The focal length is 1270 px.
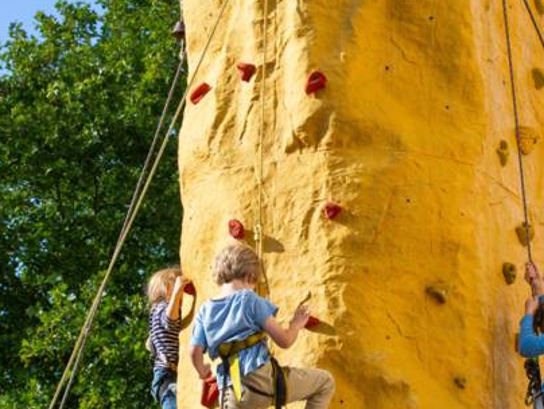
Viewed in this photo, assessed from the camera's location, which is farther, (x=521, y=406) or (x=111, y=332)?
(x=111, y=332)

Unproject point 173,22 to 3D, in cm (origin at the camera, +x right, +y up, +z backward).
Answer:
(-135, 250, -1758)

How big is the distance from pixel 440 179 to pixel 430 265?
1.50ft

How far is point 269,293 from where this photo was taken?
6.30 meters

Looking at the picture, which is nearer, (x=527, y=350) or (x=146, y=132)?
(x=527, y=350)

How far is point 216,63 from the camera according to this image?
7.13 metres

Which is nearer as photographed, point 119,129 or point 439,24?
point 439,24

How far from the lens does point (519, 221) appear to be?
6.90m

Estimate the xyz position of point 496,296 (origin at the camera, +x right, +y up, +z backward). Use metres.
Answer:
(1.15, -0.47, -6.48)

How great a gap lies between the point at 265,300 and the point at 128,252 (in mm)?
10993

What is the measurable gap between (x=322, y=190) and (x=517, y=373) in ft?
4.51

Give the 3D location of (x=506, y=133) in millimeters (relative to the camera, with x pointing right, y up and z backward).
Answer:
(1289, 388, -6936)

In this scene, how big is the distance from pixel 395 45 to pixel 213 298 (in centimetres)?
165

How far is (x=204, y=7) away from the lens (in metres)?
7.38

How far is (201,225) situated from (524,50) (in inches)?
86.4

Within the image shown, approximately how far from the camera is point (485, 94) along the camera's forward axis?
674 cm

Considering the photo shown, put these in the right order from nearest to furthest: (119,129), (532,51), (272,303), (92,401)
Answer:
(272,303), (532,51), (92,401), (119,129)

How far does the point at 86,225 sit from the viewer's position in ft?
56.2

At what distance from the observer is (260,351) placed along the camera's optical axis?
18.8 ft

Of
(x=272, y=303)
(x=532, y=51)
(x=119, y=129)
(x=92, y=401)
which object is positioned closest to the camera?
(x=272, y=303)

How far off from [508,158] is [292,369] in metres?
1.91

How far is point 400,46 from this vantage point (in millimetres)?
6642

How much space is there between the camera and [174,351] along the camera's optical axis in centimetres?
710
